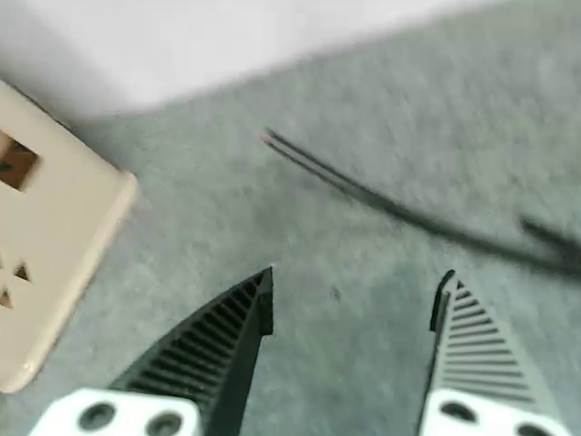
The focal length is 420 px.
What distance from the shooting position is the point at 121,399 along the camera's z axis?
74mm

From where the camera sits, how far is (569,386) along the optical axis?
0.401ft

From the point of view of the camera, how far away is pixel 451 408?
7.5 centimetres

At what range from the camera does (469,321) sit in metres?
0.102

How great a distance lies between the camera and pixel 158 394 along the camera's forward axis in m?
0.080

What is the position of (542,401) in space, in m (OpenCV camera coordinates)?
(0.047, 0.034, 0.079)

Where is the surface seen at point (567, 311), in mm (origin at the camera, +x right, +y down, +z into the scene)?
(87, 29, 133)

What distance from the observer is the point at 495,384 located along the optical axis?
8.2 cm

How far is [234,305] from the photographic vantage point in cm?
11.3

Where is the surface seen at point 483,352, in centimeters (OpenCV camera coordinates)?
(4.2, 2.9, 9.2)

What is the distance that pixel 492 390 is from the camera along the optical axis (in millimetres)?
81

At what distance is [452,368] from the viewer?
87 mm
